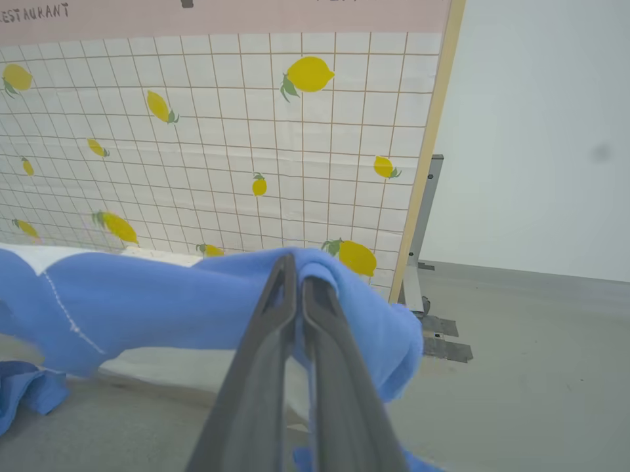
The distance of the surface at (558, 237) from the plain white wall at (556, 132) is about 24.6 cm.
The estimated depth of the plain white wall at (556, 132) from the camera is 61.7 cm.
The surface at (527, 349) appears at a camera distance of 72.1 cm.
Comparing the surface at (572, 95) and the surface at (558, 237), the smaller distance from the camera belongs to the surface at (572, 95).
In this image, the depth of the surface at (562, 29) is roughly 52.7 cm.
The distance between the lens and the surface at (148, 170) is 62.4 cm.
